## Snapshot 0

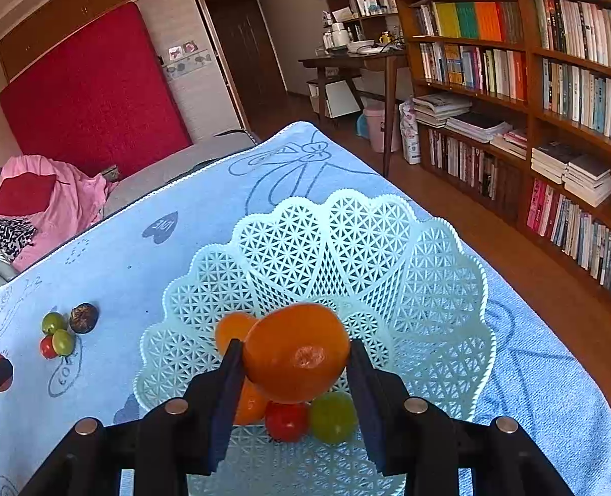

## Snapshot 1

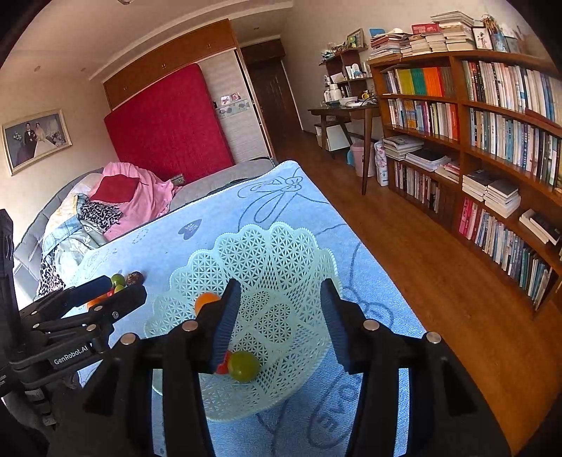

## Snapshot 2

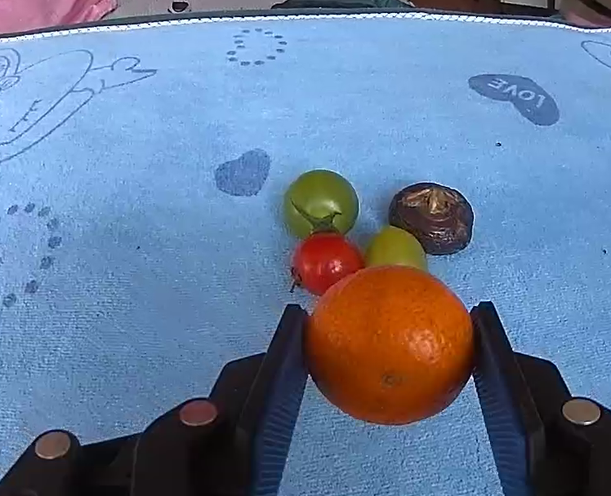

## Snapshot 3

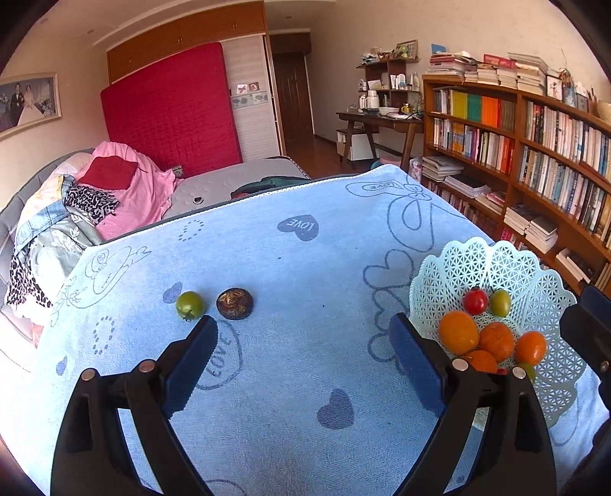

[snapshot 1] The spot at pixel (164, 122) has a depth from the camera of 255.4 centimetres.
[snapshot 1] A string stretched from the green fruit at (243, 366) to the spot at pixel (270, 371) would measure 2.5 centimetres.
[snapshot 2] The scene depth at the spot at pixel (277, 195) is 26.1 centimetres.
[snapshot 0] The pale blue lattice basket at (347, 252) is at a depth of 23.7 centimetres.
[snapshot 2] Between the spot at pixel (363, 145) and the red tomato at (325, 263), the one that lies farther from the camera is the spot at pixel (363, 145).
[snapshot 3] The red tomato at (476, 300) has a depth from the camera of 19.1 centimetres.
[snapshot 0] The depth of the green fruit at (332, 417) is 14.4 centimetres.
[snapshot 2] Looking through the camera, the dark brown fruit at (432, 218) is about 22.7 centimetres away.
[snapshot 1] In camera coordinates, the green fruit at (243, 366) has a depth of 15.8 centimetres.
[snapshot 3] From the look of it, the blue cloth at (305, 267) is 29.9 centimetres from the camera.
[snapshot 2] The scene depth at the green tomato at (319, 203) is 22.4 centimetres.
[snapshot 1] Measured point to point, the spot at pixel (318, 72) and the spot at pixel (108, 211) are 335.5 centimetres apart.
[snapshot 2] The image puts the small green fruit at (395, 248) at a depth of 20.8 centimetres.
